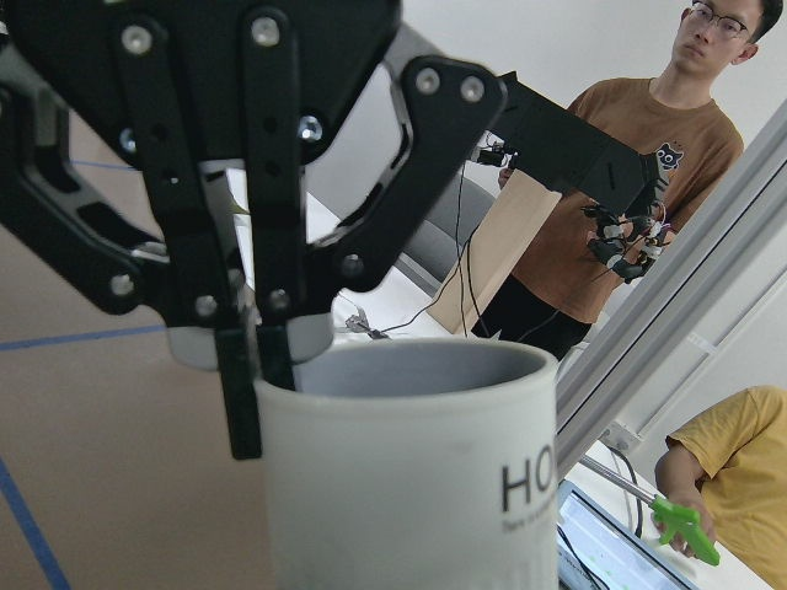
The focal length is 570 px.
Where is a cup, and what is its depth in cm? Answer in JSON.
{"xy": [408, 451], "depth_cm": 14.1}
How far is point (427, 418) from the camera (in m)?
0.140
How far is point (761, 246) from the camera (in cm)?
46.8
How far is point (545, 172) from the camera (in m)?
1.200
